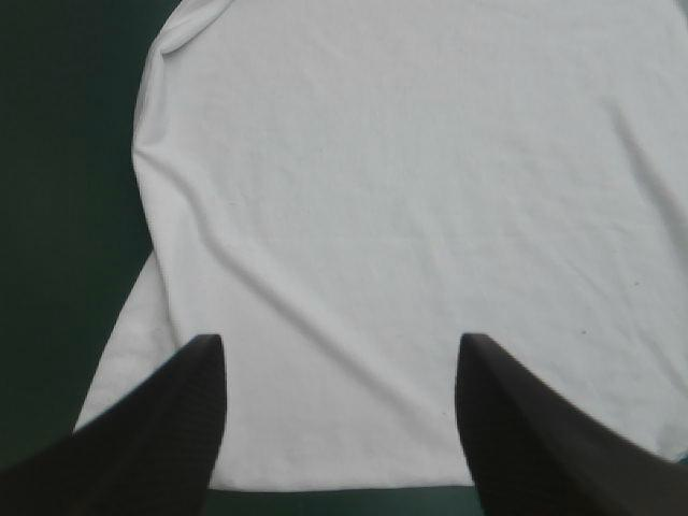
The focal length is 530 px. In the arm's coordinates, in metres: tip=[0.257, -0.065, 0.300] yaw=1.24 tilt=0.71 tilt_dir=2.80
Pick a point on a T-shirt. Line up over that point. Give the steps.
T-shirt: pixel (409, 194)
Spot straight below the gripper: (341, 405)
Offset right in the image ≈ 0.052 m
Offset up in the image ≈ 0.143 m
Image right, in the arm's axes = (cos(yaw), sin(yaw)) = (cos(1.24), sin(1.24)) = (0.325, 0.946)
Image up, in the arm's axes = (-sin(yaw), cos(yaw)) = (-0.946, 0.325)
Move = offset right * image right + offset up * image up = 0.052 * (0.325, 0.946) + 0.143 * (-0.946, 0.325) = (-0.118, 0.096) m
Target = tip + move = (0.257, -0.065) + (-0.118, 0.096) = (0.139, 0.031) m
Distance to move = sqrt((-0.118)^2 + 0.096^2) = 0.152 m
Lined up to begin with (within 0.02 m)? 0.152 >= 0.02, so no
